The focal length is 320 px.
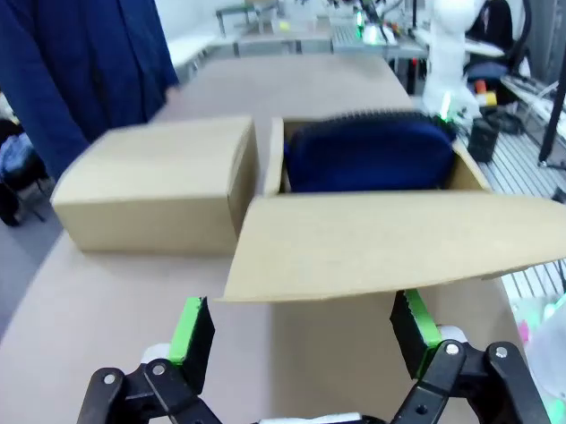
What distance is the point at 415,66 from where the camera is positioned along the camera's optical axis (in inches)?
70.00

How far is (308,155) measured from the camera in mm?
372

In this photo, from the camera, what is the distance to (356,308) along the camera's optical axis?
12.14 inches

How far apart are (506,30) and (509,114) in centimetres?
120.5

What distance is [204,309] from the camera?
12.8cm

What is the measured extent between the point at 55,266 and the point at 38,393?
0.621 ft

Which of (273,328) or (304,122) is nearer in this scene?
(273,328)

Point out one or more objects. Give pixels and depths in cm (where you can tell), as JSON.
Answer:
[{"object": "pouch", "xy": [370, 157], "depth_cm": 37.2}, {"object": "box", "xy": [391, 239]}]

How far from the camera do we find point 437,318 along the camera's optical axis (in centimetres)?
28.9

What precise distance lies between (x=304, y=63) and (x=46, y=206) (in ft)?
7.217

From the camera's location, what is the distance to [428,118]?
1.174 ft

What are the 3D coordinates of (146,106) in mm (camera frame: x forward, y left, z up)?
(714, 331, 258)

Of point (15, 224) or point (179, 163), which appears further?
point (15, 224)

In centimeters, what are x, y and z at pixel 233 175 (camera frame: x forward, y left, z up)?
(34.0, 5.3, 3.8)

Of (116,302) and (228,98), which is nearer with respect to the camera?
(116,302)

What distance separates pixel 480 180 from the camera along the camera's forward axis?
0.987 feet

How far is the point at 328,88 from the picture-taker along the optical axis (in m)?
0.750

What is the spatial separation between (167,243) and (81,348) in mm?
159
